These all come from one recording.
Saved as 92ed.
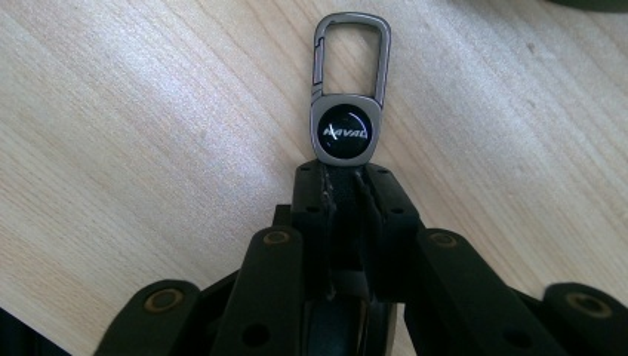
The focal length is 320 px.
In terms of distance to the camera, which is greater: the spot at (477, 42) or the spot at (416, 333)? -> the spot at (477, 42)
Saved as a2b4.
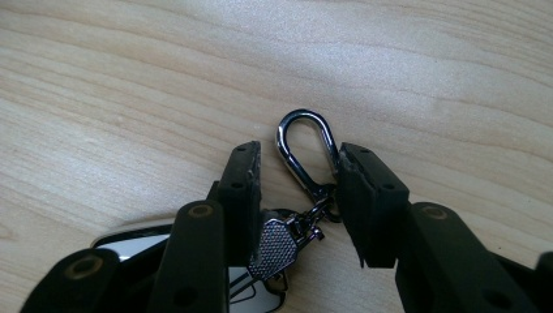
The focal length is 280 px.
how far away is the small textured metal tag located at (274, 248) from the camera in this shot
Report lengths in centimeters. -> approx. 8.5 centimeters
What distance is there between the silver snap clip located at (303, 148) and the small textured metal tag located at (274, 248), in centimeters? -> approx. 4.2 centimeters
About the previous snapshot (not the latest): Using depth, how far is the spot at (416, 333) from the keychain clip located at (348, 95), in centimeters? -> approx. 5.6 centimeters
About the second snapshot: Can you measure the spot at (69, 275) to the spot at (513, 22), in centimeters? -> approx. 16.3 centimeters
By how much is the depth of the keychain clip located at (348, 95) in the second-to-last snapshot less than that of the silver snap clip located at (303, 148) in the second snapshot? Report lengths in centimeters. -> 3.3 centimeters
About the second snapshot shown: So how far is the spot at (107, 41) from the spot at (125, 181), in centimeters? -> approx. 5.4 centimeters
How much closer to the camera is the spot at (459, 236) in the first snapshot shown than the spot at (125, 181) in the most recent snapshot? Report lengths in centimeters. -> 3.8 centimeters
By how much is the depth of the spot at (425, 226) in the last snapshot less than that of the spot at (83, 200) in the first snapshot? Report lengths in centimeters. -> 4.5 centimeters
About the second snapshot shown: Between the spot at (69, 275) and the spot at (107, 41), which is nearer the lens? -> the spot at (69, 275)
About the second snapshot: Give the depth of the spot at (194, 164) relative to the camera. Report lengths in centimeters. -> approx. 11.1 centimeters
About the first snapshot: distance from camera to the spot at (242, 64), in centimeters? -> approx. 9.7 centimeters
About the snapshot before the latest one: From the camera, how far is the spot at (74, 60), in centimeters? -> approx. 9.6 centimeters
